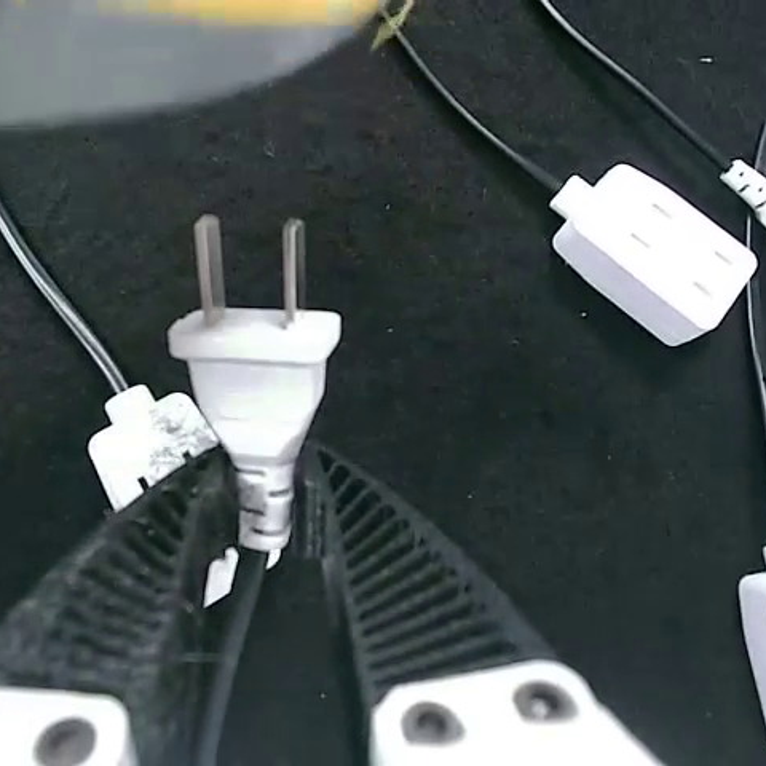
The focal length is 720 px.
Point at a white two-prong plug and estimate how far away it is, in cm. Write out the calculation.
Pixel: (257, 359)
Endpoints: (187, 362), (321, 396)
Apparent size = √((321 − 187)² + (396 − 362)²) = 138 px
Physical size ≈ 2.3 cm
Distance = focal length × physical size ÷ apparent size = 720 × 2.3 ÷ 138 = 12.0 cm
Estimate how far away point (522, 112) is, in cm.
22.4
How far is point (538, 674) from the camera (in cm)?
7.9
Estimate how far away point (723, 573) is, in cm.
21.1
